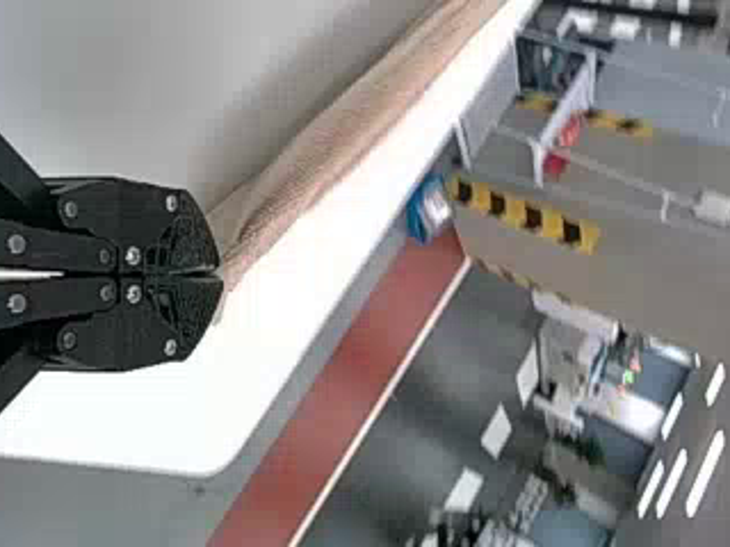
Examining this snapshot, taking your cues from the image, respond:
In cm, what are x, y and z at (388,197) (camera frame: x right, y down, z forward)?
(3.2, -9.9, 64.1)

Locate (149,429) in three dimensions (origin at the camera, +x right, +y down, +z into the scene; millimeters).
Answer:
(-204, 148, 477)

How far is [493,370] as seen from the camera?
540.2cm

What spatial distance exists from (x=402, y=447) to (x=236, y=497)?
184.1 centimetres

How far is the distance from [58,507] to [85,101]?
5.637ft

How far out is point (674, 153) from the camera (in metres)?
2.201

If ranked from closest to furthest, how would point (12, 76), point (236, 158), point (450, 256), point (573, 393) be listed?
point (12, 76) → point (236, 158) → point (450, 256) → point (573, 393)

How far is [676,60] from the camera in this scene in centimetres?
248.2

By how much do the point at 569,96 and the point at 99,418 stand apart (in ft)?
7.231

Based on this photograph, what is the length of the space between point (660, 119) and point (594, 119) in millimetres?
302

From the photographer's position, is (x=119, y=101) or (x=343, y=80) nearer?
(x=119, y=101)

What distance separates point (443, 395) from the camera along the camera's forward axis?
4239 mm

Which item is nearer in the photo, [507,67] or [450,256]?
[507,67]

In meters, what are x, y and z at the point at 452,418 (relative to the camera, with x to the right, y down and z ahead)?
(0.855, 1.401, 4.759)

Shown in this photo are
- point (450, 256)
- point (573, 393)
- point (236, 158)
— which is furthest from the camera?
point (573, 393)

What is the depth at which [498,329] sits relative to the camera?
4820 millimetres

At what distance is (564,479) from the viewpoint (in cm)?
1255.5

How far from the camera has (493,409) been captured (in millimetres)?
6218

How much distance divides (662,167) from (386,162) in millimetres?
2092

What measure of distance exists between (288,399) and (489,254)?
1.420 m

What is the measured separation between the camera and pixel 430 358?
3.608m

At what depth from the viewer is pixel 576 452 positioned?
1264.9 centimetres

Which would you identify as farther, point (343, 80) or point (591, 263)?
point (591, 263)
